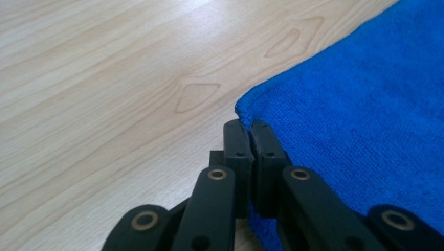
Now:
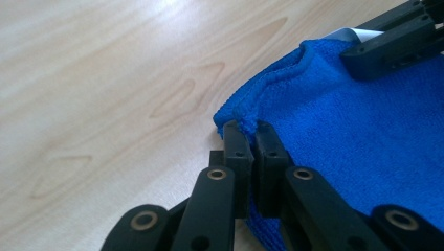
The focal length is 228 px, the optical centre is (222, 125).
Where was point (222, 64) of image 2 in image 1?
[321, 17]
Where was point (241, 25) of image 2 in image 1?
out of view
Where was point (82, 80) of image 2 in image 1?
[200, 24]
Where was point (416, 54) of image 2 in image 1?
out of view
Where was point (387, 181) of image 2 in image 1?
out of view
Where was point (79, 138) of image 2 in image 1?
[205, 70]
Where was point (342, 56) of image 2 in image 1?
out of view
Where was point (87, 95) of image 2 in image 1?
[207, 37]
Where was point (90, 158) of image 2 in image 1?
[218, 85]
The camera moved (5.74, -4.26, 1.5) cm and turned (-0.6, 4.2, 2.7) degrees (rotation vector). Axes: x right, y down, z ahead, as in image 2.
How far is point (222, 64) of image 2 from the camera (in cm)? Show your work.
In image 1: (321, 17)
Lens distortion: small
Corrected for the turn = (321, 17) rotated by (0.6, -4.2, -2.7) degrees = (297, 13)
Shift in x = 297 − 222 = 75 px
Pixels from centre = 297 − 222 = 75 px
Depth = (focal length × move right − pixels from centre × move ahead) / shift = (228 × 5.74 − 75 × 1.5) / 75 = (1308.72 − 112.5) / 75 = 1196.22 / 75 = 15.9 cm
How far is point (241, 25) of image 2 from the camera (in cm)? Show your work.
In image 1: out of view, so can't triangulate
Depth by eye ≈ 17.4 cm
